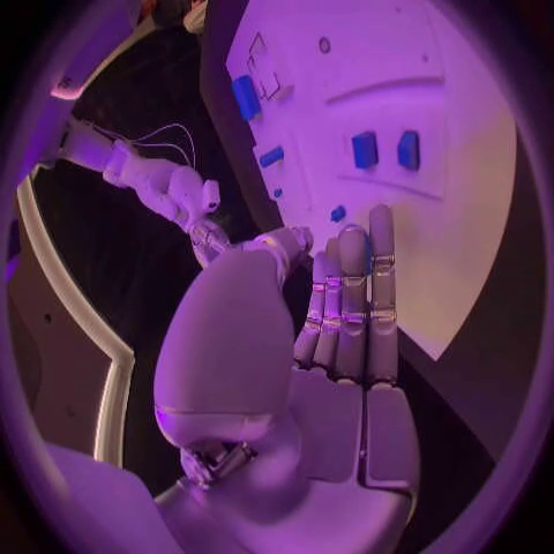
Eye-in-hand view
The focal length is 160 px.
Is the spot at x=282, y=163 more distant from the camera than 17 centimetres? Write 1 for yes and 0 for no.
1

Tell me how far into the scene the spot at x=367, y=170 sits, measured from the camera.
About 11.5 centimetres.

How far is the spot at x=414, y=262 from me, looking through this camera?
About 12.1 centimetres.

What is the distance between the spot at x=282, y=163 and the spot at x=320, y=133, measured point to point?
About 9.9 centimetres.

